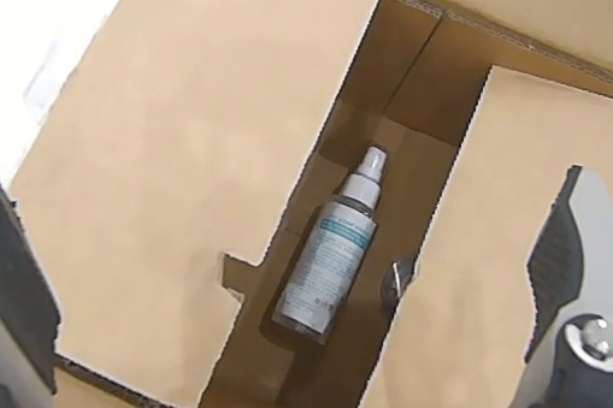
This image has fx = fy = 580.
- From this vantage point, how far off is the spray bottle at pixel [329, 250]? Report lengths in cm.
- 37.2 centimeters
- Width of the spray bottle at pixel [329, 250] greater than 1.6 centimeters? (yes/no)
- yes
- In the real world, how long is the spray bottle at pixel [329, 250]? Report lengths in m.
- 0.135 meters
